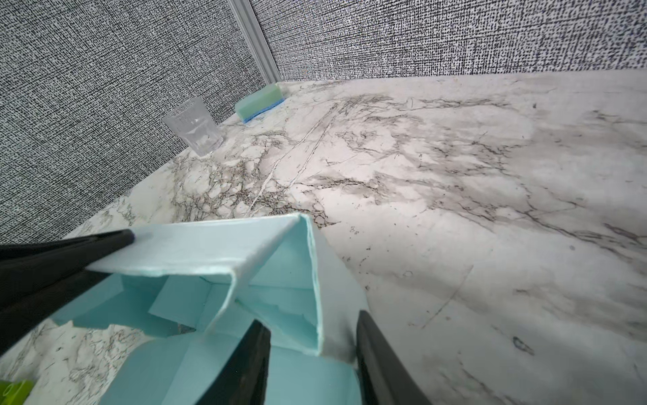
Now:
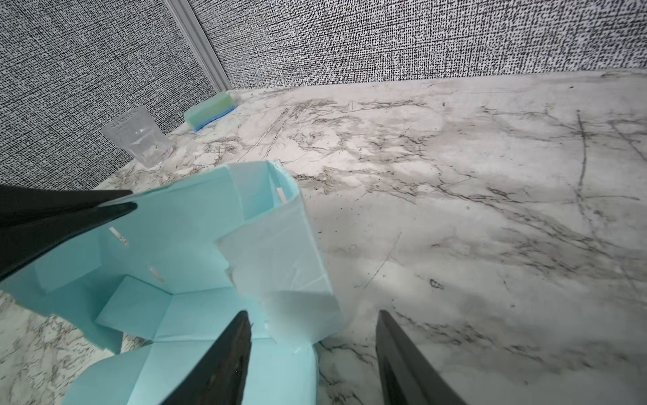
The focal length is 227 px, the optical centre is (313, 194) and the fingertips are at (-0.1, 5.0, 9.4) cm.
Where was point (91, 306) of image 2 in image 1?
[142, 301]
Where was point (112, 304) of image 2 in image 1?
[160, 298]
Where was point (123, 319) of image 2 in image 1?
[167, 312]
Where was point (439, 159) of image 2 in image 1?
[529, 177]
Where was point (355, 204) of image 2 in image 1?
[412, 221]
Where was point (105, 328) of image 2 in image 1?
[155, 317]
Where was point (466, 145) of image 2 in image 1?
[570, 162]
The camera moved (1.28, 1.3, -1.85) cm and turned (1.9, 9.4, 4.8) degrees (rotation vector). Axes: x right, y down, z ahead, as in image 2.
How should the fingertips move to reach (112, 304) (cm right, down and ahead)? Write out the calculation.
Same point in image 1: (160, 298)
Lens distortion: small
Without the rotation = (160, 298) rotated by (-1.9, -9.4, -4.8) degrees = (107, 339)
Parallax in y = 339 − 304 = 35 px
Pixels from centre = 339 − 194 = 145 px
Depth = (focal length × move down − pixels from centre × move ahead) / parallax = (227 × 1.3 − 145 × (-1.85)) / 35 = (295.1 − (-268.25)) / 35 = 563.35 / 35 = 16.1 cm
Right of the camera ≈ -14.3 cm
Down from the camera ≈ 7.4 cm
From the fingertips = (right, down, depth) − fingertips = (-14.3, 7.4, 16.1) − (-0.1, 5.0, 9.4) = (-14.2, 2.4, 6.7) cm
Is that point where the fingertips would close? no
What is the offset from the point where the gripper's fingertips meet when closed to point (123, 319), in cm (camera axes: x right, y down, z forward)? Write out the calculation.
Same point in image 1: (167, 312)
Lens distortion: small
Without the rotation = (167, 312) rotated by (-1.9, -9.4, -4.8) degrees = (117, 354)
Parallax in y = 354 − 319 = 35 px
Pixels from centre = 354 − 194 = 160 px
Depth = (focal length × move down − pixels from centre × move ahead) / parallax = (227 × 1.3 − 160 × (-1.85)) / 35 = (295.1 − (-296)) / 35 = 591.1 / 35 = 16.9 cm
Right of the camera ≈ -14.2 cm
Down from the camera ≈ 8.8 cm
From the fingertips = (right, down, depth) − fingertips = (-14.2, 8.8, 16.9) − (-0.1, 5.0, 9.4) = (-14.1, 3.8, 7.5) cm
Is that point where the fingertips would close? no
